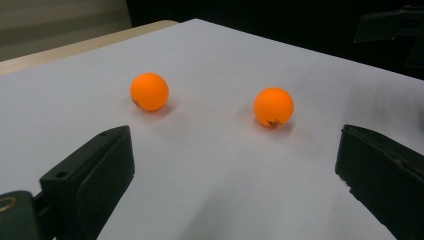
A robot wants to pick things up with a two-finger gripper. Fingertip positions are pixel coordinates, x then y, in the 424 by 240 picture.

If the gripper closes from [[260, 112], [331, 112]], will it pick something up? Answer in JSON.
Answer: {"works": false, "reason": "finger_hits_object"}

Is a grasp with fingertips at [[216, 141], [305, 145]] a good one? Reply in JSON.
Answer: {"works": false, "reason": "misses"}

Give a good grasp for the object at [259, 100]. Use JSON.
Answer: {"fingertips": [[243, 120], [299, 124]]}

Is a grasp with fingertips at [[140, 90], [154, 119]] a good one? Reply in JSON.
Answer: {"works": true}

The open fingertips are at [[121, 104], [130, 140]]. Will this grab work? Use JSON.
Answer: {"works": false, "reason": "slips"}

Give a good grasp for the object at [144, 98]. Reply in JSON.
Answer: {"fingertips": [[120, 104], [182, 98]]}

